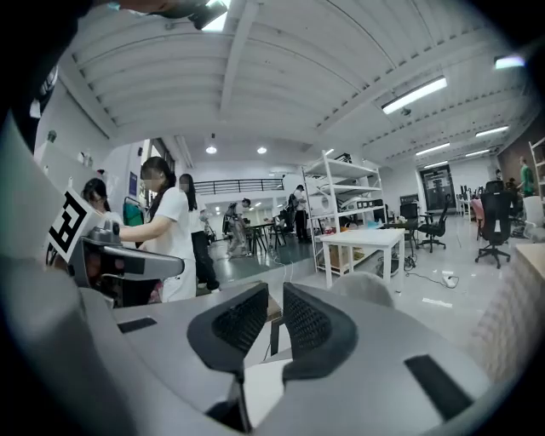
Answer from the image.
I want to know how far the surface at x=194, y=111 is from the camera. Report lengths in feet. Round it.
About 5 feet

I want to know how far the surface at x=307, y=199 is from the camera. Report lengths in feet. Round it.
About 8 feet

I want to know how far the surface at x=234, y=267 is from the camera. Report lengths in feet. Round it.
About 8 feet

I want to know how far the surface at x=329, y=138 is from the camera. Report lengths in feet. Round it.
About 9 feet

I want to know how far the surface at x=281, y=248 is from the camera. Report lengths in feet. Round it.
About 7 feet

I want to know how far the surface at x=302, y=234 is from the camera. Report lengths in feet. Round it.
About 12 feet

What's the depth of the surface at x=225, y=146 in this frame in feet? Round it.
About 19 feet

